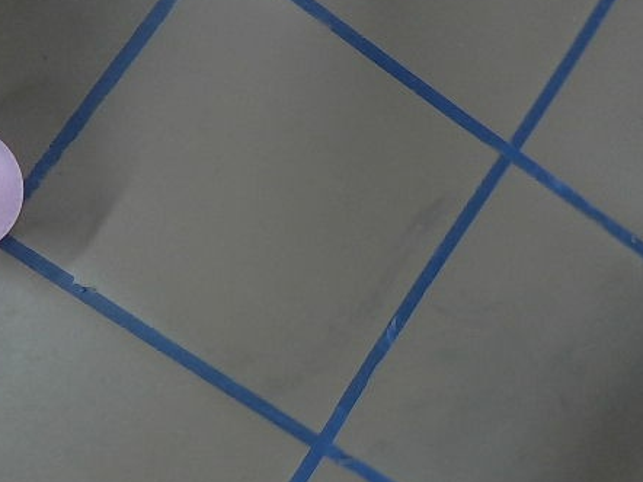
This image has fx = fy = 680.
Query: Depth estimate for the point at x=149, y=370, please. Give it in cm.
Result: 42.3 cm
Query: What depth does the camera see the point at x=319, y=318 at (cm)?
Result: 44.4 cm
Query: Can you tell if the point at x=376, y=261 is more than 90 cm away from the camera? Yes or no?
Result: No
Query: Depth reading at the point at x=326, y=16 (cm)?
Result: 46.0 cm
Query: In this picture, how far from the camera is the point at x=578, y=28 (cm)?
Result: 48.9 cm
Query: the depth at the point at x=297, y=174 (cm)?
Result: 44.8 cm
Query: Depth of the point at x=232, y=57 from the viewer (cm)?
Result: 44.7 cm
